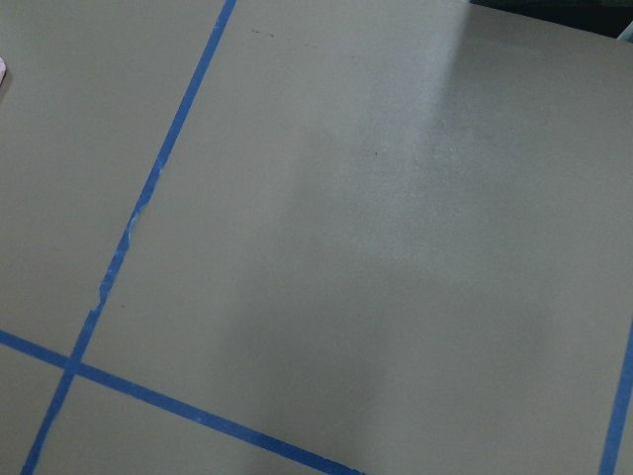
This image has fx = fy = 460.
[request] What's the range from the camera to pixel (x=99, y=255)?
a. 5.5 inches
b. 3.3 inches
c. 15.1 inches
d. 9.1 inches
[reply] c
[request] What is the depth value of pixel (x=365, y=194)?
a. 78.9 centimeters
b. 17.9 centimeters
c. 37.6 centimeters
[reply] c
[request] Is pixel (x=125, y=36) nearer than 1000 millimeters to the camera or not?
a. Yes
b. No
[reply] a
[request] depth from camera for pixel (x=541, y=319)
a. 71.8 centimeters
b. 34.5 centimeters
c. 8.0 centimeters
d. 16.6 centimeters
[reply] b
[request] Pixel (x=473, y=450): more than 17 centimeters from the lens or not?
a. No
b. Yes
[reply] b
